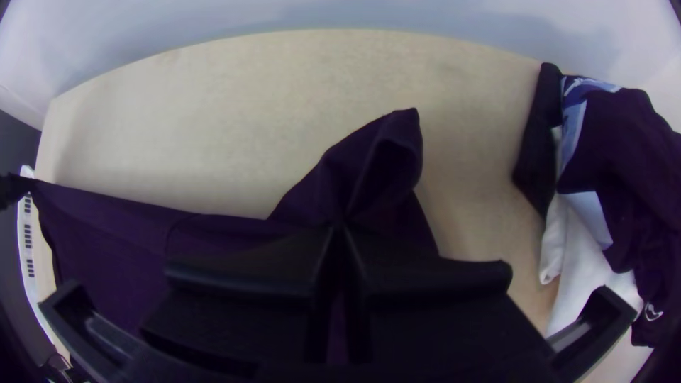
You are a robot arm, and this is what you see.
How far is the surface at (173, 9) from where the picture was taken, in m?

around 0.197 meters

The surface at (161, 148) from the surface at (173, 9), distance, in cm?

around 17.5 centimeters

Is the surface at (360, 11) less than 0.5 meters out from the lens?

yes

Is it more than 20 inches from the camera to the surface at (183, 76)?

no

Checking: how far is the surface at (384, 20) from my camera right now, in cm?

around 23.8 centimeters

